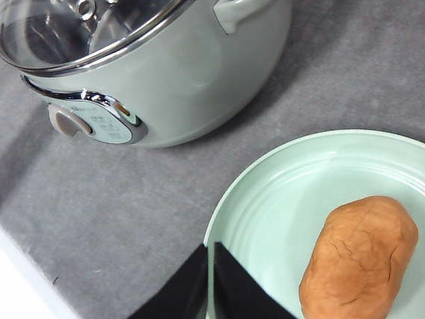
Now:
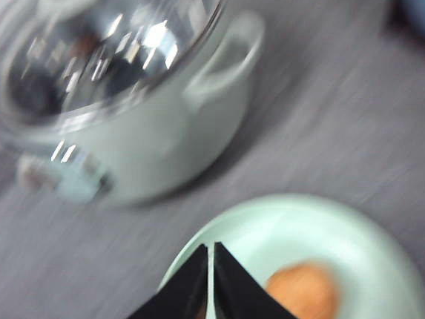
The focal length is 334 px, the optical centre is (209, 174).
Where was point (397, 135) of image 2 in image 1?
out of view
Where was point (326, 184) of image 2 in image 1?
[391, 111]
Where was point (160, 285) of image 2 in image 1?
[205, 229]
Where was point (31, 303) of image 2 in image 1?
[84, 247]
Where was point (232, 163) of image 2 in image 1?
[277, 95]
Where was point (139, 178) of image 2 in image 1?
[173, 119]
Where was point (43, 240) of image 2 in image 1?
[89, 187]
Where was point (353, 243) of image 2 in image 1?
[424, 178]
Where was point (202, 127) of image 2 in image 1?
[240, 54]
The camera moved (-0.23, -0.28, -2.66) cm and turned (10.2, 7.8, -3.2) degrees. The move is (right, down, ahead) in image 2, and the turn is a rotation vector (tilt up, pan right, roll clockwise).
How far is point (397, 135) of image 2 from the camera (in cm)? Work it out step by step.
Match in image 1: out of view, so can't triangulate
Depth by eye ≈ 32.2 cm
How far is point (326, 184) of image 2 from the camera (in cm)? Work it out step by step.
Match in image 1: (391, 111)
Lens distortion: small
Corrected for the turn = (391, 111) rotated by (-10.2, -7.8, 3.2) degrees = (335, 181)
Parallax in x = 335 − 326 = 9 px, too small to triangulate
Depth by eye ≈ 31.6 cm
